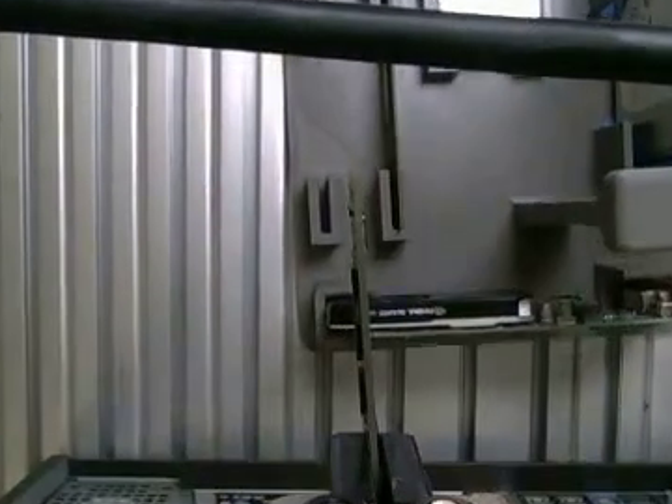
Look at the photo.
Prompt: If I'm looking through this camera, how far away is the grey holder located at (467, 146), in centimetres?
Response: 39.0

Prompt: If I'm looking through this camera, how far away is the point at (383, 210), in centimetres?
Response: 37.1

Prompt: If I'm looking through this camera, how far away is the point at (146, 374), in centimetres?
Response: 39.7

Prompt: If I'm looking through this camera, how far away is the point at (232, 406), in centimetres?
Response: 40.0

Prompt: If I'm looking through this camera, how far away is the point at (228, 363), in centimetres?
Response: 39.9

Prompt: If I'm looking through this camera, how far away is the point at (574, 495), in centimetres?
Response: 39.0

